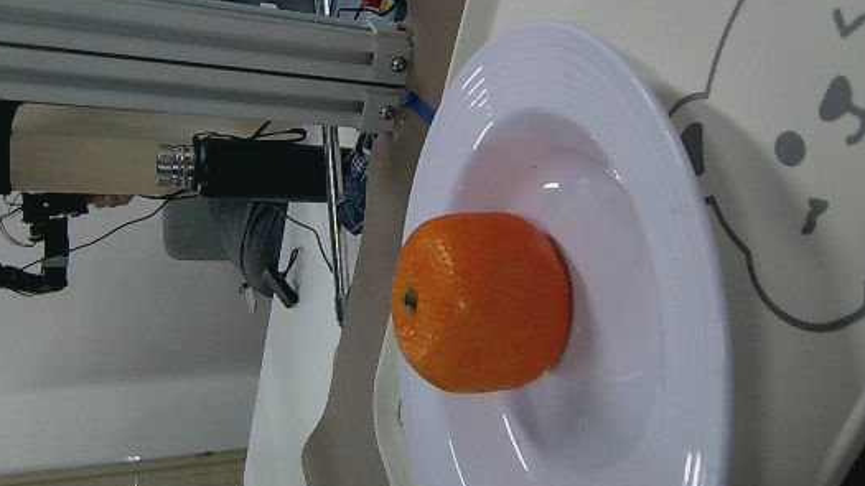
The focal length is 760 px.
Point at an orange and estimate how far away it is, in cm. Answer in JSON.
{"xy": [481, 287], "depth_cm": 27.1}
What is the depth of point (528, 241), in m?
0.288
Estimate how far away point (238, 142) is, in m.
0.838
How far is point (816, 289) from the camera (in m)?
0.193
